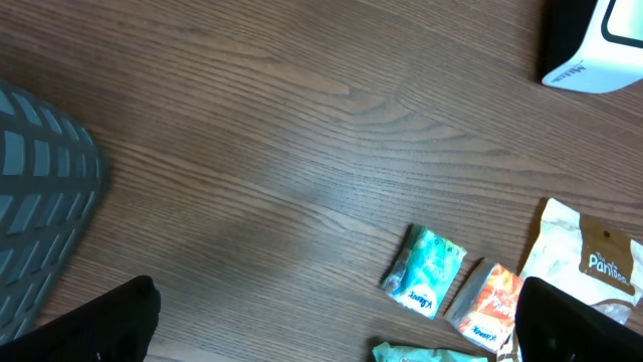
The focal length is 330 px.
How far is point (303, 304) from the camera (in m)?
0.314
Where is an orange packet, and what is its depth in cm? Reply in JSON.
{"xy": [480, 313], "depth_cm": 30.7}
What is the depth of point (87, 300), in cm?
28.8
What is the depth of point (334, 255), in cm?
31.9
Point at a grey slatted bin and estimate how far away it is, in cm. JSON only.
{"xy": [54, 176], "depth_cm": 19.4}
